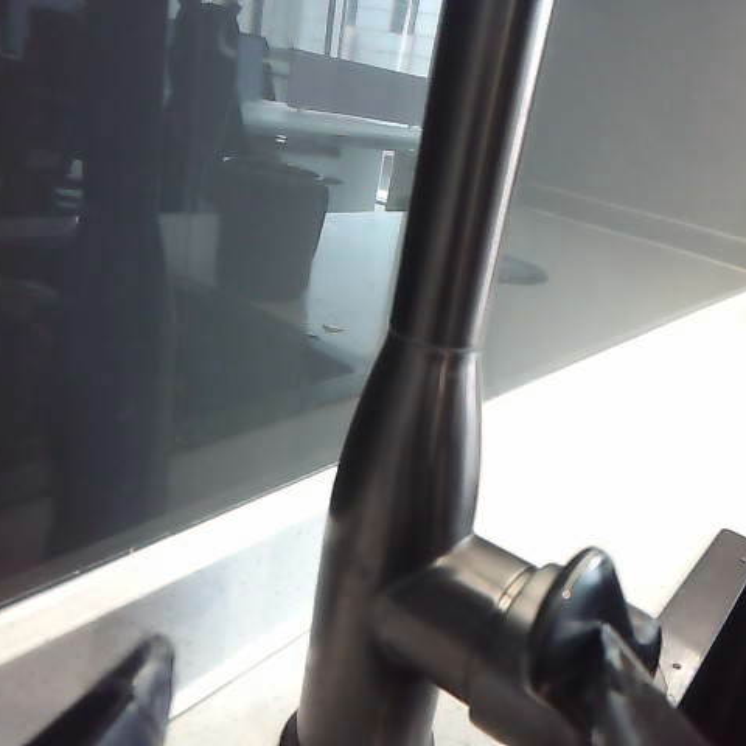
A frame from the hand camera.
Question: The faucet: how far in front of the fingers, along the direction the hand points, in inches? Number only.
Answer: 2.4

